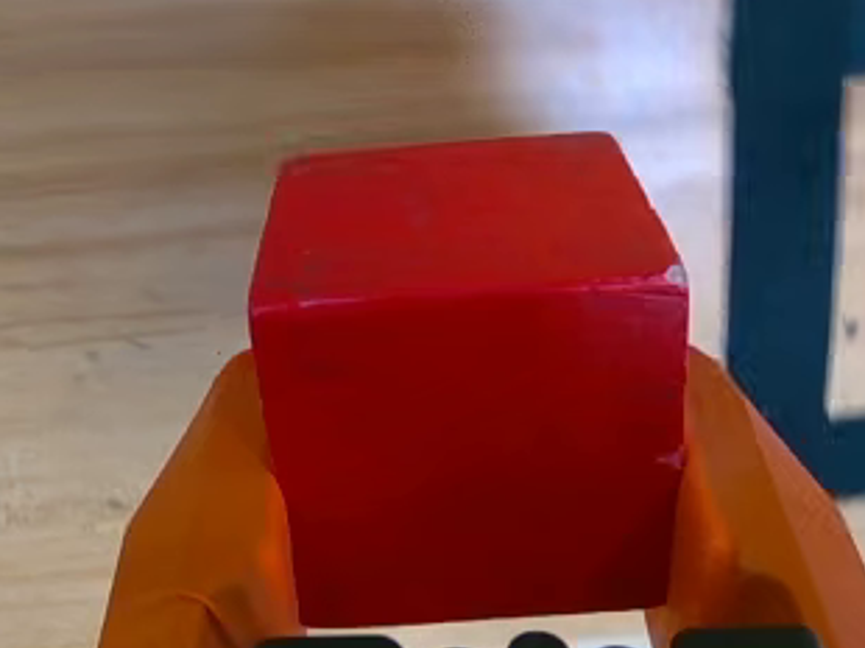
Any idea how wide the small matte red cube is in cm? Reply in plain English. My estimate is 3.9 cm.
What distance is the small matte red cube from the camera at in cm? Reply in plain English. It's about 9.8 cm away.
